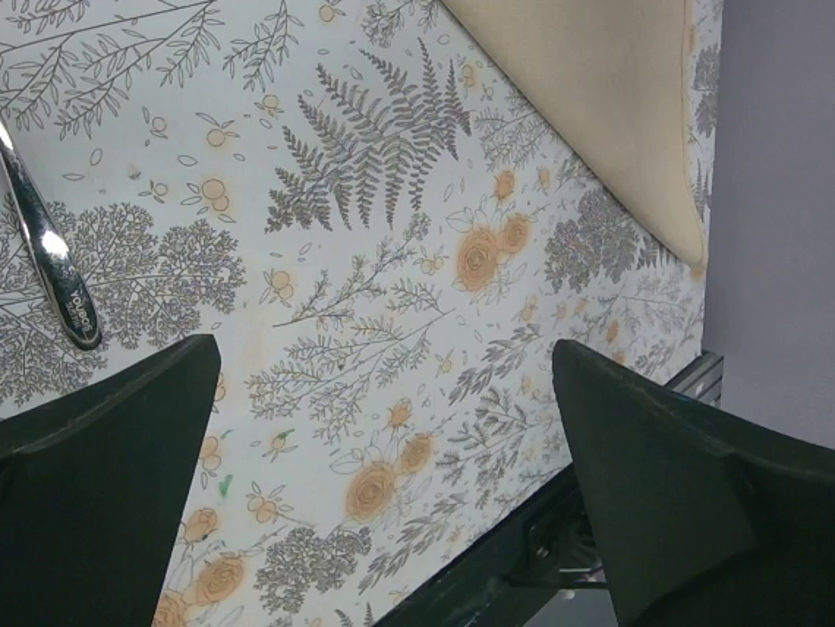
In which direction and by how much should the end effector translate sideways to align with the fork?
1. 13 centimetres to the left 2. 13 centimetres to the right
1
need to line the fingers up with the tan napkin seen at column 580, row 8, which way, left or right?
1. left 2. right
2
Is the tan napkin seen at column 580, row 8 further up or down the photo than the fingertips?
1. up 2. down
1
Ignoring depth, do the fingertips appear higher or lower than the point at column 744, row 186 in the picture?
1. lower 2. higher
1
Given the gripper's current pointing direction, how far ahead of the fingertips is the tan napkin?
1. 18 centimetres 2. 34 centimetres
2
